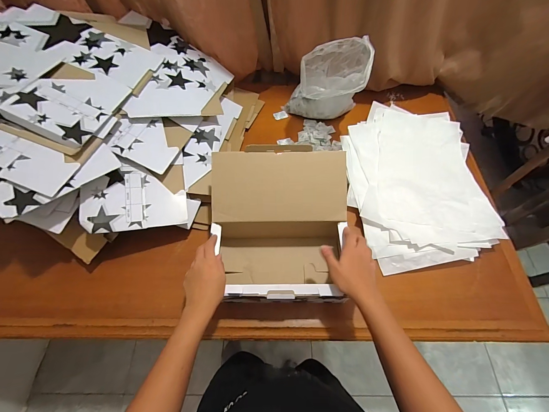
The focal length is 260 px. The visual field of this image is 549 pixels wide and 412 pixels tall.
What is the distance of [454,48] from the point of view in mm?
741

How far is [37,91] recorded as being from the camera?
499 millimetres

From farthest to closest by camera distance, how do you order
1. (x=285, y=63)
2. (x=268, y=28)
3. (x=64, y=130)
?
(x=285, y=63) → (x=268, y=28) → (x=64, y=130)

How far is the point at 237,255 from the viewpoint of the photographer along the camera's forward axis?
596mm

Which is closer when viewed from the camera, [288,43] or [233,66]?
[288,43]

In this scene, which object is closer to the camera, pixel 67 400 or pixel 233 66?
pixel 233 66

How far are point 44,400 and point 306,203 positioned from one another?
1489 mm

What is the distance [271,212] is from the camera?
56.1cm

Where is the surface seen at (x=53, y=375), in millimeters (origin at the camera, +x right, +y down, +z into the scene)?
(-987, 757, 1141)

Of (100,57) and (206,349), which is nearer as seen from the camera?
(100,57)

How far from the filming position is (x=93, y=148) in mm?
517

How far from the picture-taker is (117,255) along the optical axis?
1.947 ft

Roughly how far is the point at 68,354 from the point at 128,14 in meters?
1.395

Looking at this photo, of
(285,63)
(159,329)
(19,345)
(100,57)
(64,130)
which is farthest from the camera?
(19,345)

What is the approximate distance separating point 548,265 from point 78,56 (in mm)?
2026

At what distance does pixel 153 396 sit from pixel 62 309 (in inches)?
13.93

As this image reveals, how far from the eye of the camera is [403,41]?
66.5 cm

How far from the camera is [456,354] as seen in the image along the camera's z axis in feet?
3.742

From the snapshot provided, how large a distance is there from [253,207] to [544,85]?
38.79 inches

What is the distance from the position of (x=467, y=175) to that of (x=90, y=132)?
2.900 feet

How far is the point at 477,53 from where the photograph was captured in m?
0.718

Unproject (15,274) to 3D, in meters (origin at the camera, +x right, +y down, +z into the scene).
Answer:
(-0.602, 0.160, 0.593)

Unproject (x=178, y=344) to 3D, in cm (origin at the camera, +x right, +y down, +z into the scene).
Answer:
(-13.9, 20.1, 37.3)
